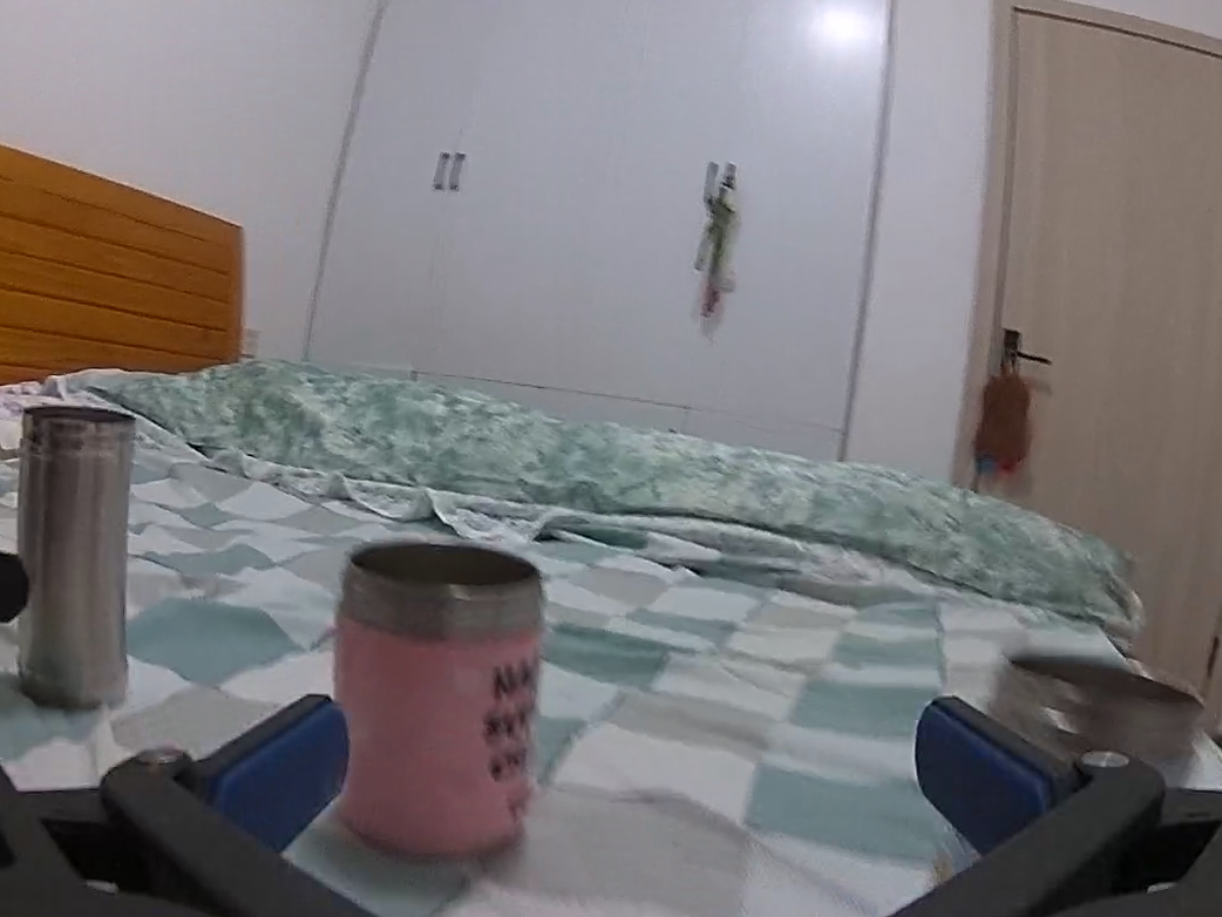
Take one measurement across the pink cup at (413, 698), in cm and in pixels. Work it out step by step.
Real size ~ 7.9 cm
Edge pixels: (333, 694), (538, 706)
Apparent size = sqrt((538 - 333)**2 + (706 - 694)**2) = 205 px
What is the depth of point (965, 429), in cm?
223.3
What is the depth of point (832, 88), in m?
2.29
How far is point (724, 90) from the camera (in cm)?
236.2
